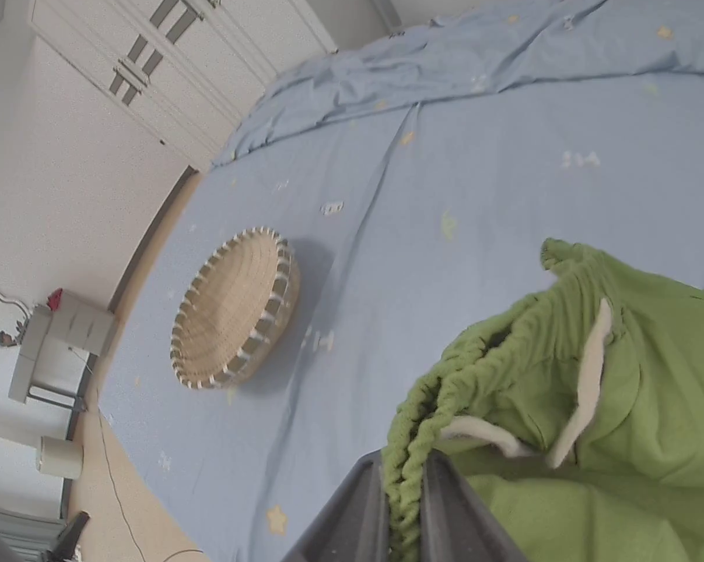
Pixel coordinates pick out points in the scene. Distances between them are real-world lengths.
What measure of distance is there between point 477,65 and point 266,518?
0.806m

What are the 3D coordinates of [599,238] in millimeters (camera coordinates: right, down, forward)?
(263, -50, 258)

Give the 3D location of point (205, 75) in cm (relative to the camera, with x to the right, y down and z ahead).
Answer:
(-76.2, -103.2, 130.7)

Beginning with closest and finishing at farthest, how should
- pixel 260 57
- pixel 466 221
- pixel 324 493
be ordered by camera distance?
pixel 324 493, pixel 466 221, pixel 260 57

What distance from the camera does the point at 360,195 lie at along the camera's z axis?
0.506m

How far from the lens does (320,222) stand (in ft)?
1.741

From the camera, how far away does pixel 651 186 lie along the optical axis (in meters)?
0.242

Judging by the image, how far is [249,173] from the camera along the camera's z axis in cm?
86.3

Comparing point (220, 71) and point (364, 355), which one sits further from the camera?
point (220, 71)

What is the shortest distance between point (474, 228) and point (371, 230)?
155mm

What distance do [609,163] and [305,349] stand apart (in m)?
0.472

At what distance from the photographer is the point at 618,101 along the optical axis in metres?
0.315

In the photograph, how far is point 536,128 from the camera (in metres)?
0.374

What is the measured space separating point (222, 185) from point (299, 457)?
885mm

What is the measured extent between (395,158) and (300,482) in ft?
1.679

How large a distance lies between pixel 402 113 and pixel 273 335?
1.656 feet

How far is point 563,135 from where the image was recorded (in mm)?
343

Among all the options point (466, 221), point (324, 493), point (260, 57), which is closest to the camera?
point (324, 493)

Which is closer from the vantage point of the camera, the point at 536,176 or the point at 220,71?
the point at 536,176

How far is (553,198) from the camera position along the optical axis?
31.0 cm

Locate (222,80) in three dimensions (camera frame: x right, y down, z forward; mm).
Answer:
(-667, -997, 1317)

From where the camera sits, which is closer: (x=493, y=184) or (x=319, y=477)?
(x=319, y=477)

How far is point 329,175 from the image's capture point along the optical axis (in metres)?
0.595
